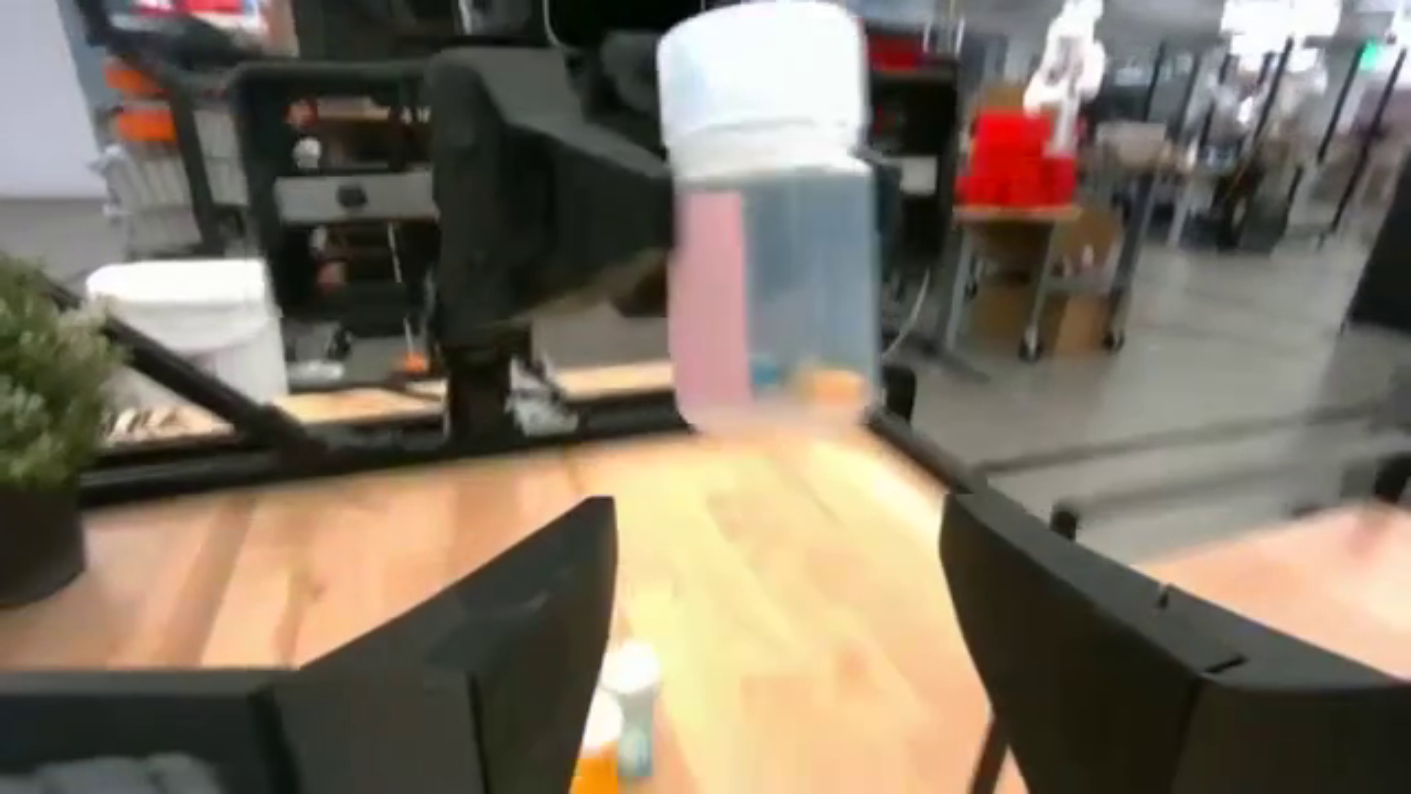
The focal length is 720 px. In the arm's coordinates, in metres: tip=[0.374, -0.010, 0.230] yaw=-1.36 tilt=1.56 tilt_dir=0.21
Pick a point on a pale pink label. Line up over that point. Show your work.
Pale pink label: at (708, 327)
Going straight down, the gripper lands at: (777, 522)
Error right in the image: about -0.012 m
Error up in the image: about 0.008 m
Image right, in the arm's axes = (cos(yaw), sin(yaw)) = (cos(-1.36), sin(-1.36)) = (0.209, -0.978)
Image up, in the arm's axes = (-sin(yaw), cos(yaw)) = (0.978, 0.209)
Move = error right * image right + error up * image up = -0.012 * (0.209, -0.978) + 0.008 * (0.978, 0.209) = (0.005, 0.013) m
Target = tip + move = (0.374, -0.010) + (0.005, 0.013) = (0.379, 0.003) m
Length of the move = sqrt(0.005^2 + 0.013^2) = 0.014 m
Lined up before moving (within 0.02 m)? 0.014 < 0.02, so yes
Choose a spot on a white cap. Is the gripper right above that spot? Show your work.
White cap: at (761, 62)
Going straight down, the gripper lands at: (777, 522)
Error right in the image: about -0.005 m
Error up in the image: about 0.016 m
Image right, in the arm's axes = (cos(yaw), sin(yaw)) = (cos(-1.36), sin(-1.36)) = (0.209, -0.978)
Image up, in the arm's axes = (-sin(yaw), cos(yaw)) = (0.978, 0.209)
Move = error right * image right + error up * image up = -0.005 * (0.209, -0.978) + 0.016 * (0.978, 0.209) = (0.015, 0.008) m
Target = tip + move = (0.374, -0.010) + (0.015, 0.008) = (0.389, -0.002) m
Length of the move = sqrt(0.015^2 + 0.008^2) = 0.017 m
Lined up (within 0.02 m)? 0.017 < 0.02, so yes
